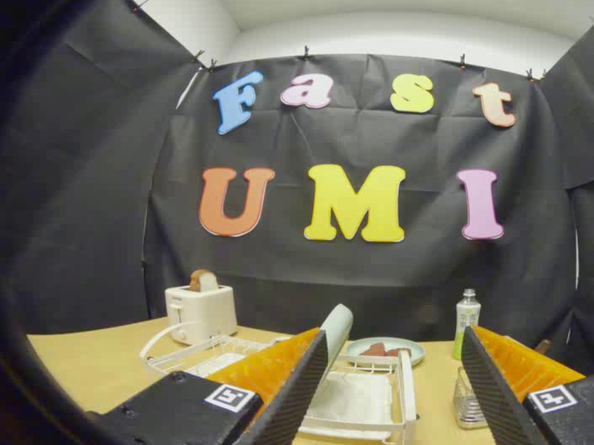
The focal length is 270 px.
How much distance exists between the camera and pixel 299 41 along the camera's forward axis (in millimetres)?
1383

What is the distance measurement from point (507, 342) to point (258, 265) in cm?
93.1

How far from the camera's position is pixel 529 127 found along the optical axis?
78.5 centimetres

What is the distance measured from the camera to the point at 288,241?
976 mm

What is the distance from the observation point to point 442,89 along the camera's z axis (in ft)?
3.187

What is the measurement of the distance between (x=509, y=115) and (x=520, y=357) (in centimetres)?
128.3

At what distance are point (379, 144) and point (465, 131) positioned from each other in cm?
37.3

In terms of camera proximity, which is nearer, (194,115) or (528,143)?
(528,143)

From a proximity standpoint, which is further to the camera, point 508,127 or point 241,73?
point 241,73

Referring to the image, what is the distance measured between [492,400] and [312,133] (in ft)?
3.589

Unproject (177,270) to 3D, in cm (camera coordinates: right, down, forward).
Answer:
(-52.5, 21.6, 104.5)

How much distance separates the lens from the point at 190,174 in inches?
43.35

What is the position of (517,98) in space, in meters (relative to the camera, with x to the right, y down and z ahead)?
(0.958, -0.708, 0.835)

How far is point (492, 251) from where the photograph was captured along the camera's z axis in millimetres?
778

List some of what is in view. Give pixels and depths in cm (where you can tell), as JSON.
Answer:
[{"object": "slim bottle", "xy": [465, 318], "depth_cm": 51.1}, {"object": "table", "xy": [95, 369]}]

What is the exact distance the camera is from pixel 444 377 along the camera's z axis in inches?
16.86

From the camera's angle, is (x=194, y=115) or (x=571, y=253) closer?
(x=571, y=253)

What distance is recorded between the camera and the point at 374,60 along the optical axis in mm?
1070
